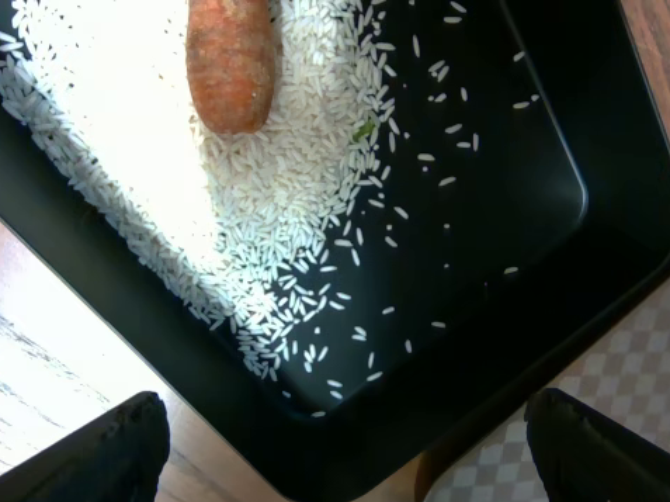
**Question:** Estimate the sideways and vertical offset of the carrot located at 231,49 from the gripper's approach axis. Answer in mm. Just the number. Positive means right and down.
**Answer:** [-32, -67]

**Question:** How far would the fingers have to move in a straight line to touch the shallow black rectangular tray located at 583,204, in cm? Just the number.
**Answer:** 16.7

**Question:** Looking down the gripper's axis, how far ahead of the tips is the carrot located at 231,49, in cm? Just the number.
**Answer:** 7.2

